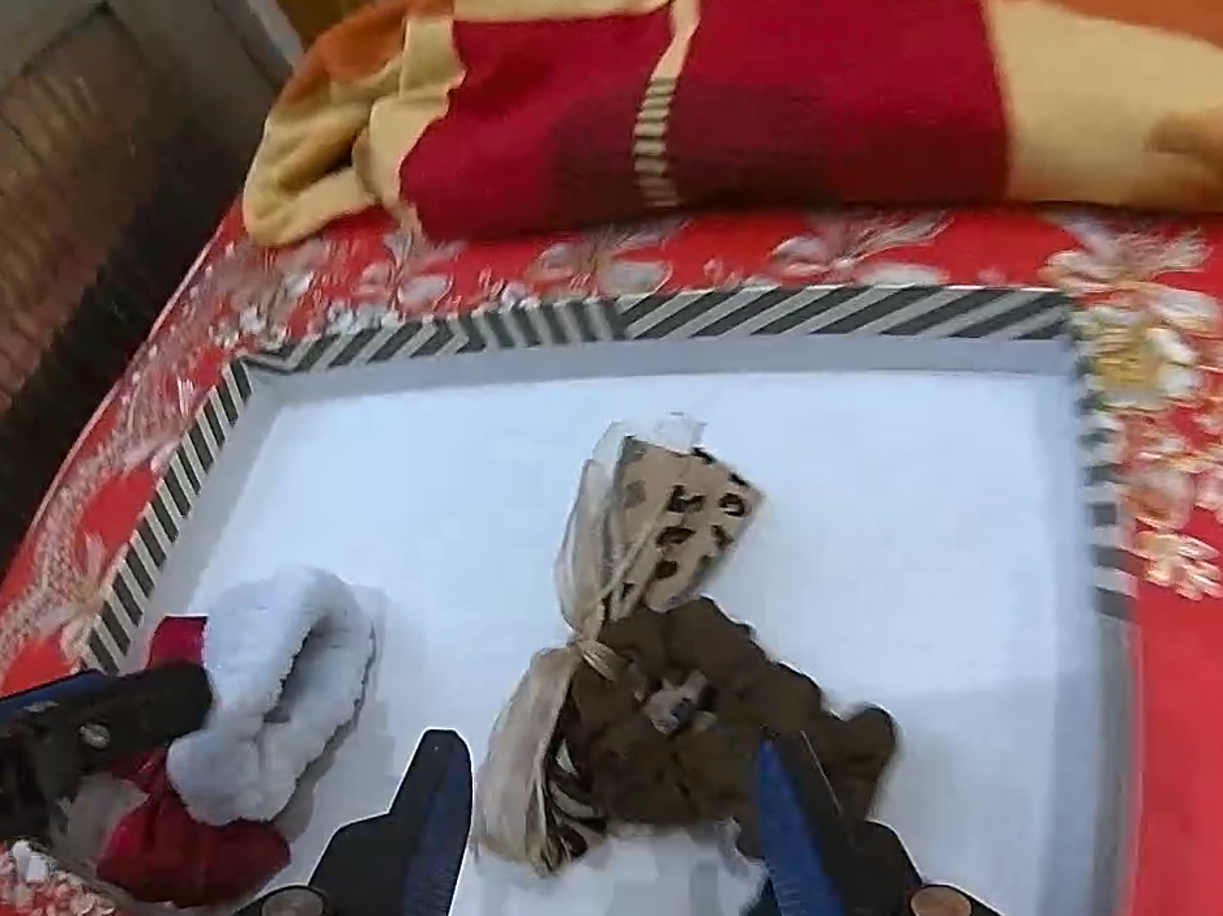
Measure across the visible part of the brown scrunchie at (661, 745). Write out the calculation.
Physical size ≈ 4.7 cm
Edges: (666, 826), (773, 660)
Apparent size = sqrt((773 - 666)^2 + (826 - 660)^2) = 197 px
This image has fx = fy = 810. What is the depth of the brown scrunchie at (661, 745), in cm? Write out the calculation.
Distance = focal length * physical size / apparent size = 810 * 4.7 / 197 = 19.3 cm
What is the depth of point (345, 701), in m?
0.24
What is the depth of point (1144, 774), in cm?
16.2
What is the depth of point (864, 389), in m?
0.24
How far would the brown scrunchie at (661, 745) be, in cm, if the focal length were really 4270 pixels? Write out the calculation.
Distance = focal length * physical size / apparent size = 4270 * 4.7 / 197 = 101.9 cm
